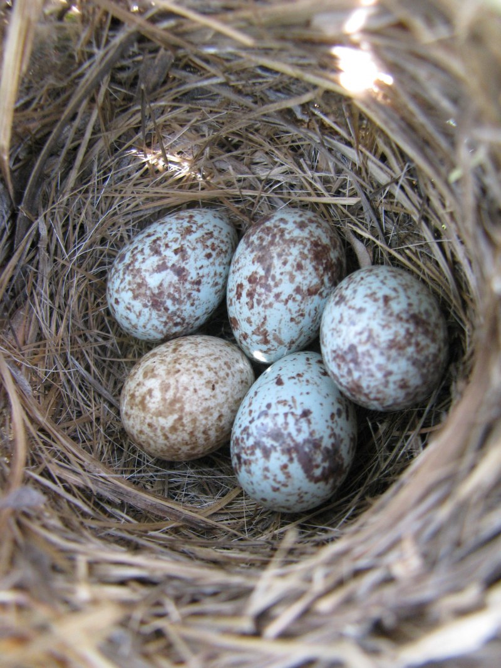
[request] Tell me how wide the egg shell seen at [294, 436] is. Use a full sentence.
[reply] The estimated width of the egg shell seen at [294, 436] is 1.5 cm.
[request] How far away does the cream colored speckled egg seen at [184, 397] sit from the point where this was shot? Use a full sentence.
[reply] The cream colored speckled egg seen at [184, 397] appears at a camera distance of 9.1 cm.
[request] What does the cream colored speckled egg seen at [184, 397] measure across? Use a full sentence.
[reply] The width of the cream colored speckled egg seen at [184, 397] is 1.5 cm.
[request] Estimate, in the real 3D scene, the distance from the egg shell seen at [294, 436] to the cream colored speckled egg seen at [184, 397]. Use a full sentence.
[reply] The egg shell seen at [294, 436] and the cream colored speckled egg seen at [184, 397] sit about 1.6 cm from each other.
